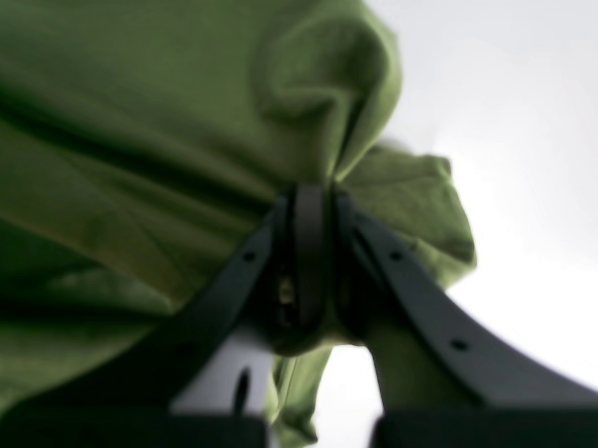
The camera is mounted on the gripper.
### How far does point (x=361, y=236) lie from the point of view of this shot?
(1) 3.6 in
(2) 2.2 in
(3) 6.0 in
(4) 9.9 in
(1) 3.6 in

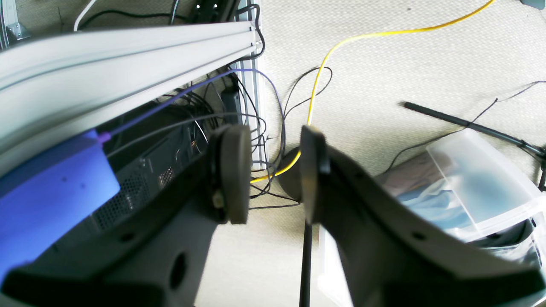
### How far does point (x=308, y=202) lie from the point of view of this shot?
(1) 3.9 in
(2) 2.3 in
(1) 3.9 in

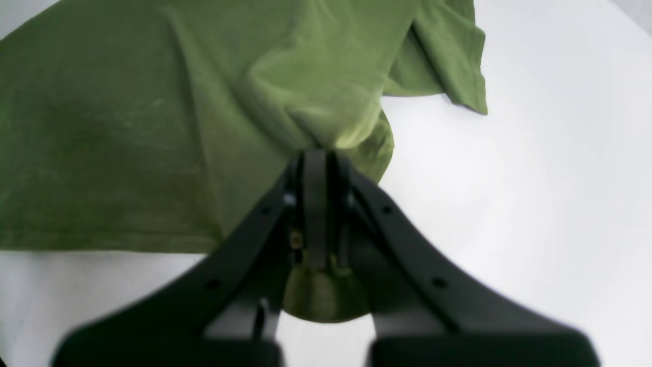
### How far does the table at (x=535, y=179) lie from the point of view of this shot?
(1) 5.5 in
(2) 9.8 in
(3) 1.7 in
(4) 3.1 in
(2) 9.8 in

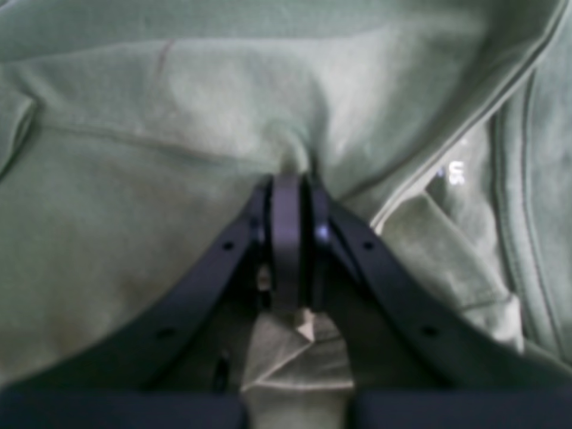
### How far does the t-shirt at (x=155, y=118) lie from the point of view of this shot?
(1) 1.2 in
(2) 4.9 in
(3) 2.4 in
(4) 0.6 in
(2) 4.9 in

